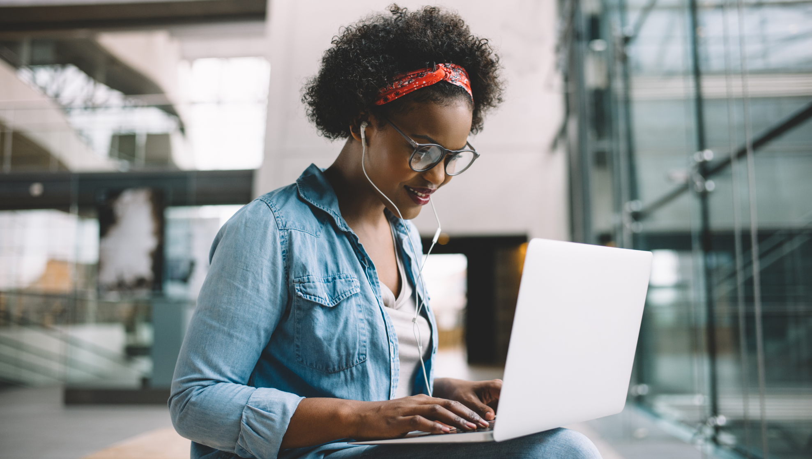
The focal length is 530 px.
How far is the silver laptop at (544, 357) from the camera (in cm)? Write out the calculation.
Edges: (360, 442), (651, 256)
True span ≈ 45.4 cm
Apparent span = √((651 - 360)² + (442 - 256)²) = 345 px
Distance = focal length × true span / apparent span = 530 × 45.4 / 345 = 69.7 cm
